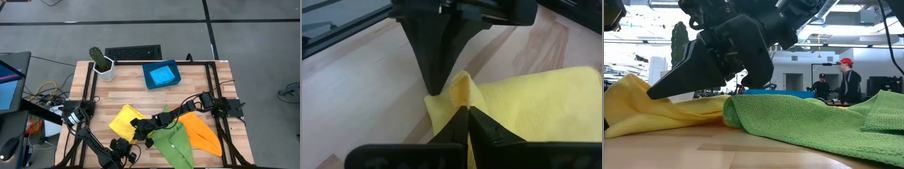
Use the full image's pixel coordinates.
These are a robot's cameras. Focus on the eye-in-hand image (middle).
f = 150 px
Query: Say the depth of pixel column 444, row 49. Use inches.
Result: 4.9
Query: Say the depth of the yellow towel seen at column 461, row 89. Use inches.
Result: 5.4
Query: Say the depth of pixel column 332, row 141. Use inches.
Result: 4.6
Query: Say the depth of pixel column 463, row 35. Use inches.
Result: 4.8
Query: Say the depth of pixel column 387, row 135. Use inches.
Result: 5.0
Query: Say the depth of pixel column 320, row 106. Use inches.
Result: 5.1
